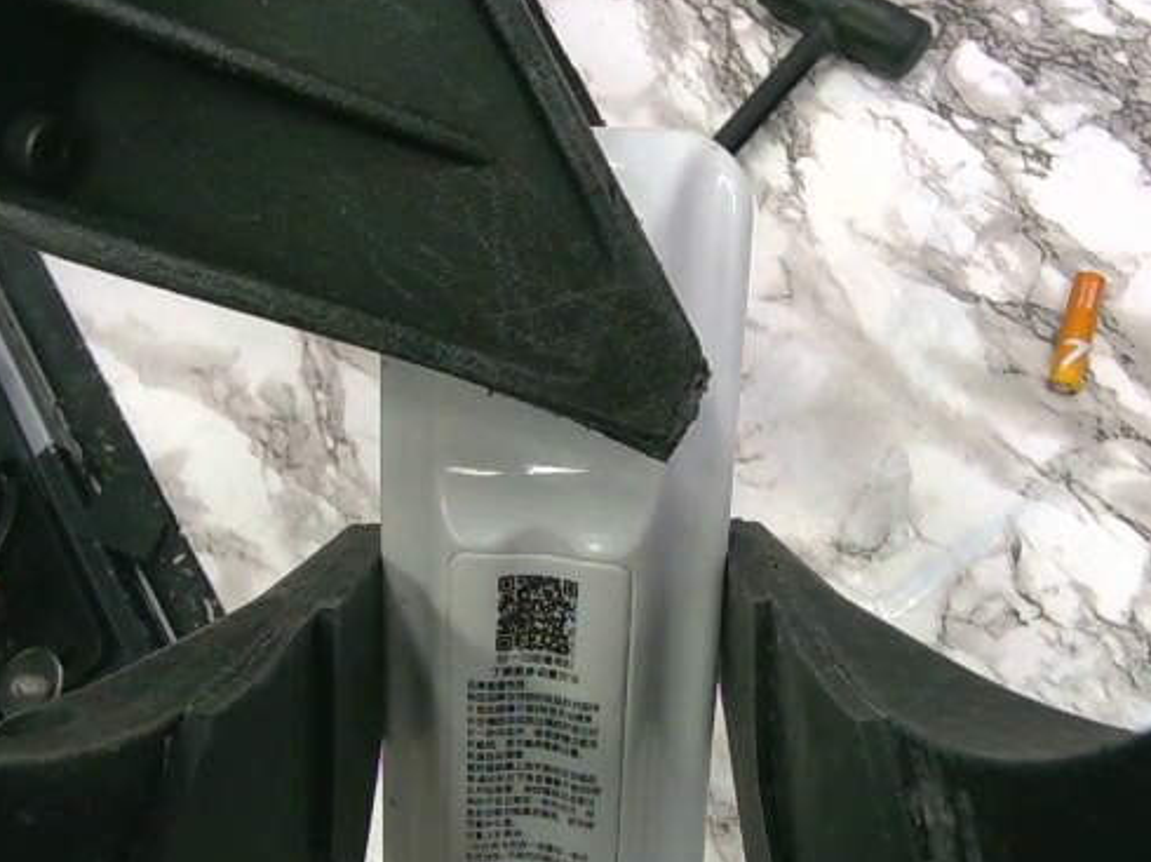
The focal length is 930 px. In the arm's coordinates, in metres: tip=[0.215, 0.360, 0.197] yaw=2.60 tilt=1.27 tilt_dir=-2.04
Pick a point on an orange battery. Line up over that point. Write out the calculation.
Orange battery: pixel (1072, 351)
Spot straight below the gripper: (558, 547)
Error right in the image ≈ 0.130 m
Error up in the image ≈ 0.100 m
Image right, in the arm's axes = (cos(yaw), sin(yaw)) = (cos(2.60), sin(2.60)) = (-0.857, 0.516)
Image up, in the arm's axes = (-sin(yaw), cos(yaw)) = (-0.516, -0.857)
Move = error right × image right + error up × image up = 0.130 × (-0.857, 0.516) + 0.100 × (-0.516, -0.857) = (-0.163, -0.019) m
Goal = tip + move = (0.215, 0.360) + (-0.163, -0.019) = (0.052, 0.341) m
Distance to move = √((-0.163)² + (-0.019)²) = 0.164 m
Lined up to begin with (within 0.02 m)? 0.164 ≥ 0.02, so no
